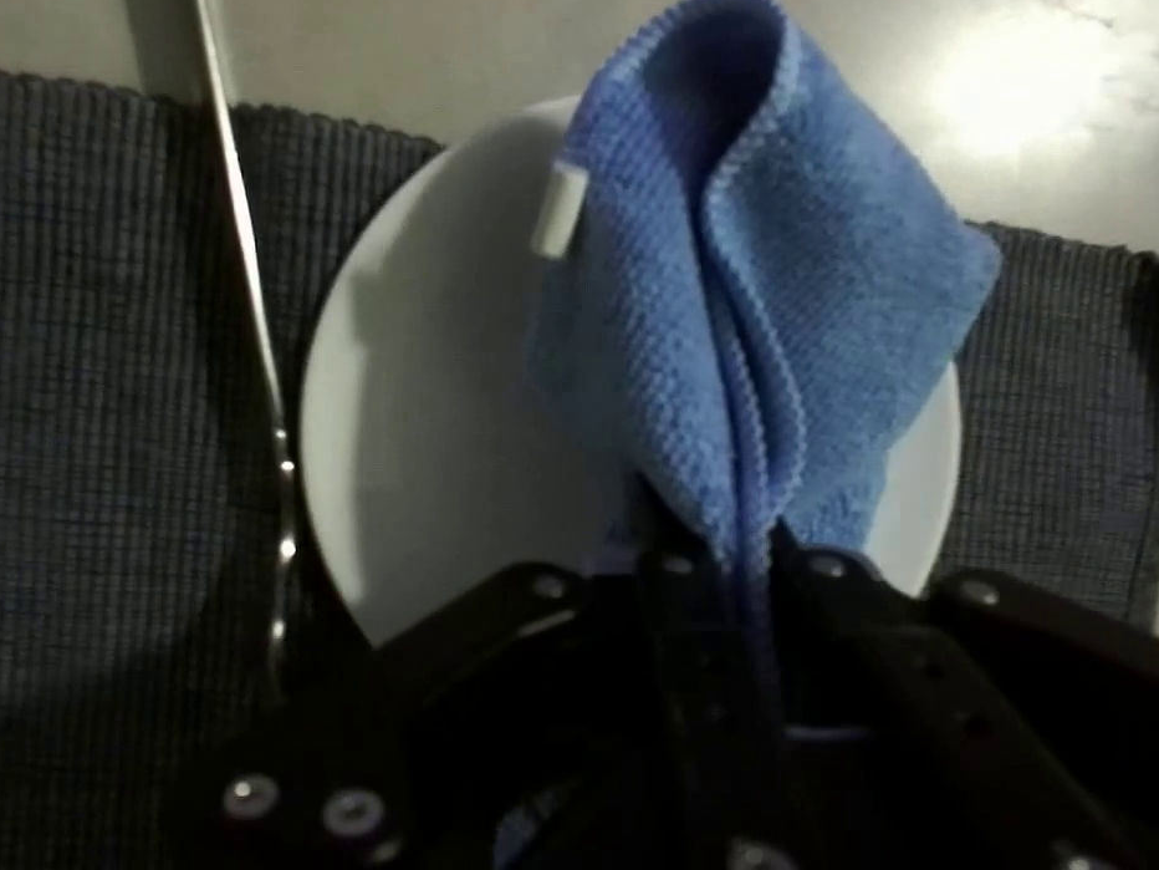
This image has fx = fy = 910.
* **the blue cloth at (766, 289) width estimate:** 2.7 in
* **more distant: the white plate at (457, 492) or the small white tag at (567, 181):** The white plate
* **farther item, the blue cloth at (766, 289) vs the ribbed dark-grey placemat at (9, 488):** The ribbed dark-grey placemat
